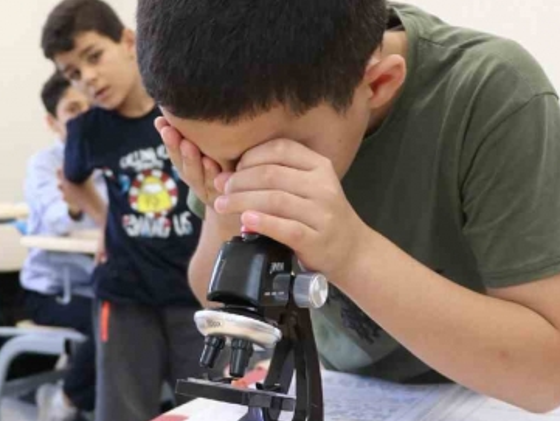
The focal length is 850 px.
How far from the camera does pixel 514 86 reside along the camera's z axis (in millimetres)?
895

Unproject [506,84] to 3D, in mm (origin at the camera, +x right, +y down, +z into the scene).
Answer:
(231, -128, 897)

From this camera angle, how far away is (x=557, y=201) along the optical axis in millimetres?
879

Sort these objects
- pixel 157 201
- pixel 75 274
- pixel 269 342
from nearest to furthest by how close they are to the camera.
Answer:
1. pixel 269 342
2. pixel 157 201
3. pixel 75 274

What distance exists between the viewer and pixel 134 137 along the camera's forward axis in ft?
7.00

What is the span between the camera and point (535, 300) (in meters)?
0.87

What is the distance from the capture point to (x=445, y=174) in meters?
0.95

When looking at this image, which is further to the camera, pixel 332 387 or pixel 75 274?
pixel 75 274

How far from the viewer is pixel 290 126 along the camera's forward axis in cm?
73

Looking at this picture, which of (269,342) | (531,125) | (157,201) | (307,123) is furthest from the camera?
(157,201)

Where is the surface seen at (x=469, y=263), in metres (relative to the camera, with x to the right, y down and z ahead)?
(0.22, 0.06, 1.01)

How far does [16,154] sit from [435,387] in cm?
512

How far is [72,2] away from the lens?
214 centimetres

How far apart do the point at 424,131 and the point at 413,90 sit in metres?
0.05

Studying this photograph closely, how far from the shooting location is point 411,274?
0.78 meters

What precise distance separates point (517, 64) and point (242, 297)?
0.43 meters

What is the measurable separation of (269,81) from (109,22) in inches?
61.6

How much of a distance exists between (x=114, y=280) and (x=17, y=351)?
3.05 ft

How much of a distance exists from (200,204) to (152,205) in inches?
41.1

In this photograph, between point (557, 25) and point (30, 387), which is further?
point (557, 25)

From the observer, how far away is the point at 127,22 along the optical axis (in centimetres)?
608

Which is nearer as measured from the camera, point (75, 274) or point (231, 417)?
point (231, 417)

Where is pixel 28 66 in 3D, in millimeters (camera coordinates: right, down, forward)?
(-1752, -1007, 5823)
